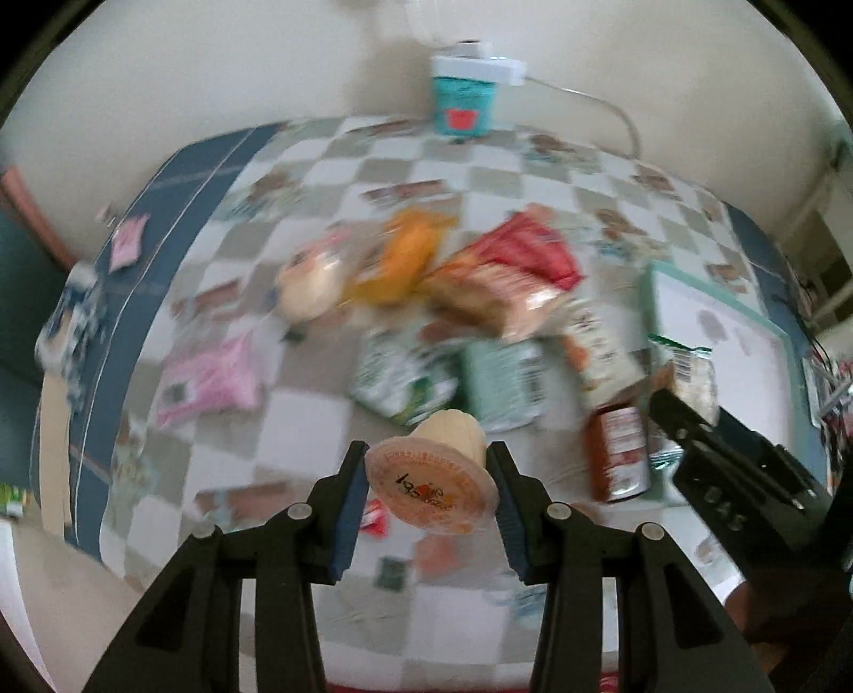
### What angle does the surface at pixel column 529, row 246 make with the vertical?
~75 degrees

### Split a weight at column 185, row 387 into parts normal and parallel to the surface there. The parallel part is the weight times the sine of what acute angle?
~13 degrees

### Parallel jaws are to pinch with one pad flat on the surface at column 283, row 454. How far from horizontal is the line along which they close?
~90 degrees

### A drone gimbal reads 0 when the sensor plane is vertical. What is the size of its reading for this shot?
~65 degrees

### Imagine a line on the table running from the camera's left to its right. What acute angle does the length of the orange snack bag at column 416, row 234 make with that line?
~61 degrees

